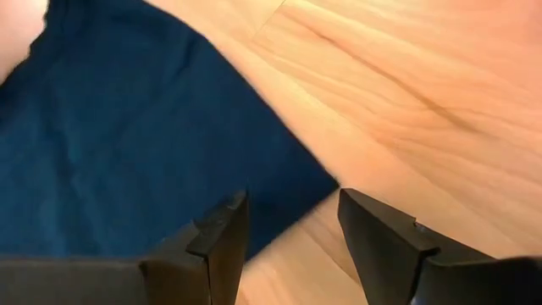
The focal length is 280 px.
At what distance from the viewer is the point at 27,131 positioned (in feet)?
0.645

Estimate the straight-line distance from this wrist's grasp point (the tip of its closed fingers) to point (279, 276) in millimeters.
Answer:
32

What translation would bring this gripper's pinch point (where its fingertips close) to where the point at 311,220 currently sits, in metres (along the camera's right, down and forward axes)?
(0.006, 0.008, 0.005)

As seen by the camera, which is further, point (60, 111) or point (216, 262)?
point (60, 111)

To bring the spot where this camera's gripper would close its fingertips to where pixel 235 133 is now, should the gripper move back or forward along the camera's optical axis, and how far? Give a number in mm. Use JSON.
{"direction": "forward", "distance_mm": 29}

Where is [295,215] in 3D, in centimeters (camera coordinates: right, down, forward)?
(1.0, 2.5, 11.7)

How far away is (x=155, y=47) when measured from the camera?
176mm

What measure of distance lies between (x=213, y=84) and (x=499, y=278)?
142 mm

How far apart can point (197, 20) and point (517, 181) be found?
182 millimetres

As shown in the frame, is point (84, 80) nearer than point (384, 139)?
No

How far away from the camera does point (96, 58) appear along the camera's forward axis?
0.195 metres

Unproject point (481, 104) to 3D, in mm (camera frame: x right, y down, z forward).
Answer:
(79, -19, 103)

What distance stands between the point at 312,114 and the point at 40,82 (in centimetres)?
21.9

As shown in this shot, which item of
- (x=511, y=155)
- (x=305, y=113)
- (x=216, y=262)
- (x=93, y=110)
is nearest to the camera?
(x=216, y=262)

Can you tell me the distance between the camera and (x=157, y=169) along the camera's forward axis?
0.495ft

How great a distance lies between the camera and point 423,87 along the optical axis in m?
0.113

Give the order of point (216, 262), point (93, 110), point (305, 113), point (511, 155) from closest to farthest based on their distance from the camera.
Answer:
point (216, 262) < point (511, 155) < point (305, 113) < point (93, 110)

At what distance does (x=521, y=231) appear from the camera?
89mm

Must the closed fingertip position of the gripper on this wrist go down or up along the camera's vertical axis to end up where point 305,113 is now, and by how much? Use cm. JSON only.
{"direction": "up", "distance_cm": 3.9}

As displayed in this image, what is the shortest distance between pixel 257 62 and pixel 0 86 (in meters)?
0.224

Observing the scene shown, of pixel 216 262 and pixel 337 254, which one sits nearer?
pixel 216 262

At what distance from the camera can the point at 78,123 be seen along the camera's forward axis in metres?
0.183

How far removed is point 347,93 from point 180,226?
10.2 centimetres

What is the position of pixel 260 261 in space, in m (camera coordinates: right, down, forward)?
(-0.006, 0.045, 0.117)

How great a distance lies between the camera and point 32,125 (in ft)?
0.646

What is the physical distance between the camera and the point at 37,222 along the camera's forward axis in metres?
0.170

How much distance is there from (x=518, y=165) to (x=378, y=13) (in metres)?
0.086
